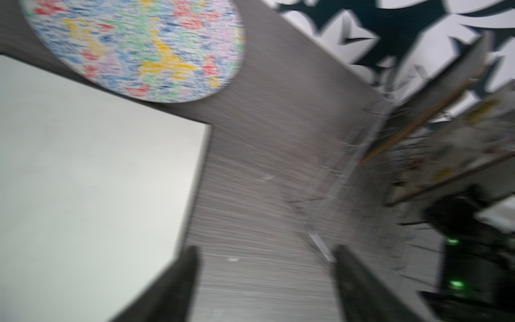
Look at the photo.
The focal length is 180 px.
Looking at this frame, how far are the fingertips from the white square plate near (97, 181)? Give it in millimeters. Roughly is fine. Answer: 207
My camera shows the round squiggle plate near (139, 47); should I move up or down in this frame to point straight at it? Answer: up
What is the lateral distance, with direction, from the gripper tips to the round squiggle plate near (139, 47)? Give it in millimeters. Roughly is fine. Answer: left by 162
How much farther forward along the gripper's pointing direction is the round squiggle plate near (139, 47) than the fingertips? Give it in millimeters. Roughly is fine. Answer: 213
